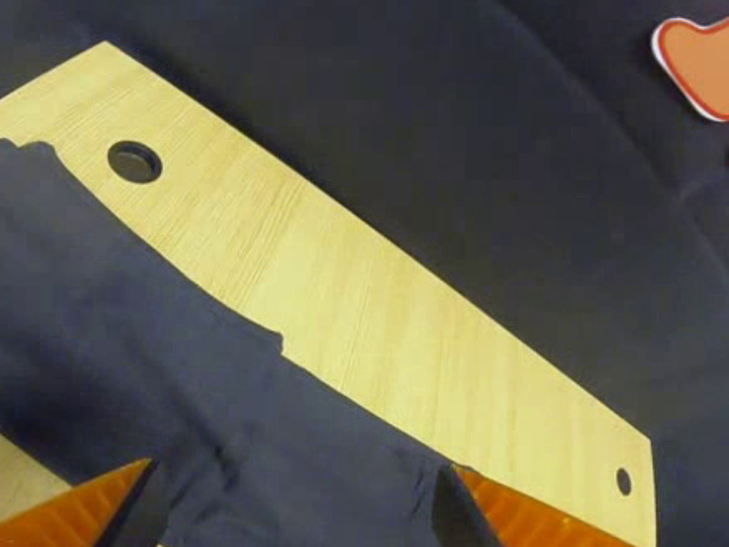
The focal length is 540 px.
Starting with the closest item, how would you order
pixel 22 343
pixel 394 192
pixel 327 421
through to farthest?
pixel 22 343 → pixel 327 421 → pixel 394 192

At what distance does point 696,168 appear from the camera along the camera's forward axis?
0.448 m

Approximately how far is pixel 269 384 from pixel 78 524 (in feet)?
1.153

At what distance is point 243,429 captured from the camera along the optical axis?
1.331 ft

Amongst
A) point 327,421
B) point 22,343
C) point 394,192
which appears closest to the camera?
point 22,343

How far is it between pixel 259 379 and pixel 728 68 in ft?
1.723

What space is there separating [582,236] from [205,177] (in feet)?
1.419

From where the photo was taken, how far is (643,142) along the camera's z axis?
451 mm

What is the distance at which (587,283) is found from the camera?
2.041 feet

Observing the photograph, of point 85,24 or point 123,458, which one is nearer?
point 123,458

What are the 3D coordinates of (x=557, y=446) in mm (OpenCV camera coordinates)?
(279, 277, 687)

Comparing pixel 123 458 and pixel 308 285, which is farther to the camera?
pixel 308 285

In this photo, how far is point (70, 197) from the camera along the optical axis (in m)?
0.421

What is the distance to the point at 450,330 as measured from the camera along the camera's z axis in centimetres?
68.8

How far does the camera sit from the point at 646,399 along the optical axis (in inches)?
29.81

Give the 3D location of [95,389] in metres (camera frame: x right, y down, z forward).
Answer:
(-0.194, 0.099, 0.343)

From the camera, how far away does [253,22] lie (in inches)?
19.57

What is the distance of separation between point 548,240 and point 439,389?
0.234 m

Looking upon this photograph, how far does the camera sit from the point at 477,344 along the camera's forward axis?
27.74 inches

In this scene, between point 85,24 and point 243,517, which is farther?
point 85,24

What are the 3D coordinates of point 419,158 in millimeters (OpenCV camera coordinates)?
(62, -142, 569)

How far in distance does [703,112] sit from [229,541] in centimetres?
57.1

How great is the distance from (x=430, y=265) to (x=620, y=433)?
51.0 centimetres
